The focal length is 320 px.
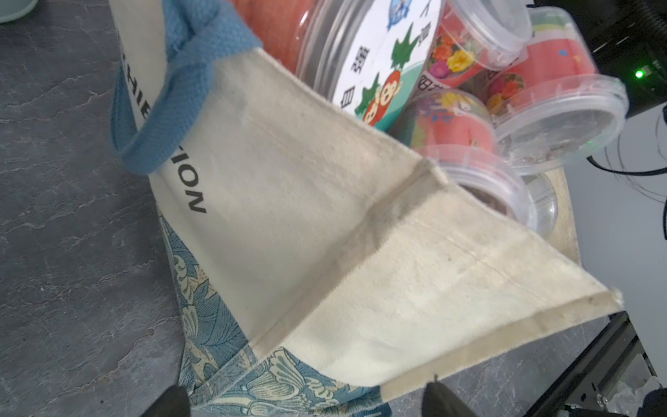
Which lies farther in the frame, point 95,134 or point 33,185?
point 95,134

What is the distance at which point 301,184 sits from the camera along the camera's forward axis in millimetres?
121

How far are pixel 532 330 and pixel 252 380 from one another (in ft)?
0.574

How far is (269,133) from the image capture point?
0.369 ft

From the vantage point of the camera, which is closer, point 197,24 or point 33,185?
point 197,24

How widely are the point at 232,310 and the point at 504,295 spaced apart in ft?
0.475

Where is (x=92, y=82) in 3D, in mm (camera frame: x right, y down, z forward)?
(-215, -105, 267)

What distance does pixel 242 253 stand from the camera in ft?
0.533

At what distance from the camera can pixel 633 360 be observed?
579 mm

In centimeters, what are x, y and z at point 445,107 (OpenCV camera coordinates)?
(5.1, -4.4, 15.6)

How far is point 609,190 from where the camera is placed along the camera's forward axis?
60.9cm

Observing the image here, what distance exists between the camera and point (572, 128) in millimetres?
190

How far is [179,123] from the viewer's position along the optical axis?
0.375 feet

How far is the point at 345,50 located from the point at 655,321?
76.3 centimetres

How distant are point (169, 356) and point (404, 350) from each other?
176mm

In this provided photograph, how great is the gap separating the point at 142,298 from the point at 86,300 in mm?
37

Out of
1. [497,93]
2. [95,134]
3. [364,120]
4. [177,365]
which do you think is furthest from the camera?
[95,134]

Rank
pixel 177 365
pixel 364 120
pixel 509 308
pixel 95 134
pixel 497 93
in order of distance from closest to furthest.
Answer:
pixel 364 120 → pixel 509 308 → pixel 497 93 → pixel 177 365 → pixel 95 134

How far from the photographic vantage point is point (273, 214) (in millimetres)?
136

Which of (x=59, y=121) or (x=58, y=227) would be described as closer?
(x=58, y=227)

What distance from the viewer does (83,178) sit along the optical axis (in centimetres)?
24.0

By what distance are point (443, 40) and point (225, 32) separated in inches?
4.32

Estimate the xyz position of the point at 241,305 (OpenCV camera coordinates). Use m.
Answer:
(-0.055, 0.054, 0.183)
